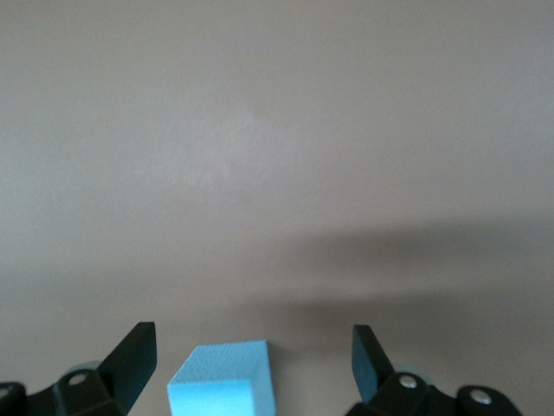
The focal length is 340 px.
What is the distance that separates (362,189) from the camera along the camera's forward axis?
10.24 inches

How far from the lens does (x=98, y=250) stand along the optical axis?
289 mm

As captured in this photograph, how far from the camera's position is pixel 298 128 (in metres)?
0.26

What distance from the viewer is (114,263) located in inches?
11.31

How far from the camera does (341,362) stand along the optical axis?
0.880 ft

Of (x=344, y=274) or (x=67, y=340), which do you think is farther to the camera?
(x=67, y=340)

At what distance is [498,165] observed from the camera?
0.25m

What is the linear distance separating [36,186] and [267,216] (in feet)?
0.68

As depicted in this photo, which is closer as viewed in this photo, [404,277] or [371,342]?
[371,342]

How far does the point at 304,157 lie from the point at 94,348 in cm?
24.7

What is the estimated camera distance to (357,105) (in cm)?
25.8

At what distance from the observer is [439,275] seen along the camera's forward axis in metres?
0.26

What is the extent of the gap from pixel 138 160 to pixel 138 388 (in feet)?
0.65

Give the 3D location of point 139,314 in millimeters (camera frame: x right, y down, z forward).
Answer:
(-120, 90, 287)

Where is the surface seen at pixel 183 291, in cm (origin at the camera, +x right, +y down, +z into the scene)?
(-8.1, 6.9, 28.1)

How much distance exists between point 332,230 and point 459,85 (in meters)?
0.14

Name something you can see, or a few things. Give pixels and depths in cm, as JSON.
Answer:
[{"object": "block", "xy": [222, 380], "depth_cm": 22.0}]

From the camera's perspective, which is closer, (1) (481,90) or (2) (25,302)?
(1) (481,90)
